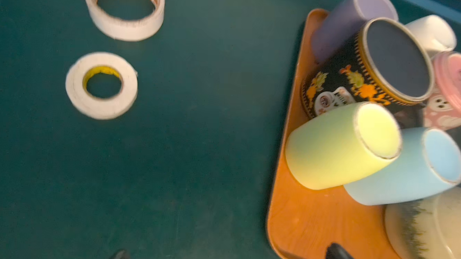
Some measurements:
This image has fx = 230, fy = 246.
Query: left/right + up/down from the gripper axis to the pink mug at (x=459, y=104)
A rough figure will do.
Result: 11 inches right / 1 inch down
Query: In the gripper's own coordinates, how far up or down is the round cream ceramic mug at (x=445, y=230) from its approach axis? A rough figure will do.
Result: 5 inches down
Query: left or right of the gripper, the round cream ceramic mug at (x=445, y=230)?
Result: Right
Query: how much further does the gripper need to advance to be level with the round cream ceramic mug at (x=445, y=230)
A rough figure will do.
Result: About 4 inches
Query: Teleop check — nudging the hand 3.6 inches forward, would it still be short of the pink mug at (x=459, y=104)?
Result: Yes
